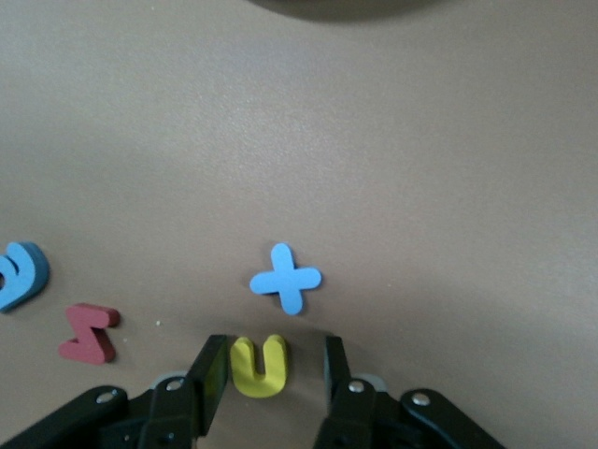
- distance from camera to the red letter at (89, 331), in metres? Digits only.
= 0.158
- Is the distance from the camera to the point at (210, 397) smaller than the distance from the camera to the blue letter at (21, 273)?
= Yes
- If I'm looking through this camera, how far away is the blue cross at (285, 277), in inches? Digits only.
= 6.0
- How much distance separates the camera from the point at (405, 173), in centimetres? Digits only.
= 15.6
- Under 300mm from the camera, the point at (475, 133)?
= Yes
